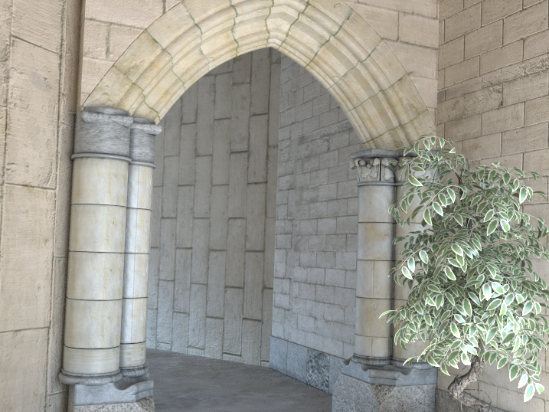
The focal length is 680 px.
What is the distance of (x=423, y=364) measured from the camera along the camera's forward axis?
398 cm

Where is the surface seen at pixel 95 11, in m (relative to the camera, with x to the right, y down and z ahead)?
(-0.89, -0.97, 3.42)

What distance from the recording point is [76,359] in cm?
327

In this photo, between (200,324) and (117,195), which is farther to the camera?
(200,324)

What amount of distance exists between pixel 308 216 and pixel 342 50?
6.69 feet

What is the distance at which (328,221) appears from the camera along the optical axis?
547 cm

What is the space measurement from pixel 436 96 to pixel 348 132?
1.13m

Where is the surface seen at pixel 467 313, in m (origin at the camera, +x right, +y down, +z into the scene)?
(0.77, 0.43, 2.69)

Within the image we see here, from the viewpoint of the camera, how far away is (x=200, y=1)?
3636 millimetres

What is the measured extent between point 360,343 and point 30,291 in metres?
1.95

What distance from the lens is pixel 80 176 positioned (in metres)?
3.35

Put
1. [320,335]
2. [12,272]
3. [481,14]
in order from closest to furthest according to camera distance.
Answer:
1. [12,272]
2. [481,14]
3. [320,335]

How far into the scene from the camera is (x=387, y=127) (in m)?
4.21

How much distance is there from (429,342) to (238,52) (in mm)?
2048

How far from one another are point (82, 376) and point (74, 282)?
0.45 metres

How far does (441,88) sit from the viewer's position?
4169mm

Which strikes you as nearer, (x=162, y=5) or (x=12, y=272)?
(x=12, y=272)

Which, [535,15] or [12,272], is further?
[535,15]

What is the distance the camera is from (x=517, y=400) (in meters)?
3.41

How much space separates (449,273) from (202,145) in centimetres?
482

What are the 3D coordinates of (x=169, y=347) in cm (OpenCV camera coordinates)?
(-112, 151, 726)

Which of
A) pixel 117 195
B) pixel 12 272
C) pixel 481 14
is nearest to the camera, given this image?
pixel 12 272

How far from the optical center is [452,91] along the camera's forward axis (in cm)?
406
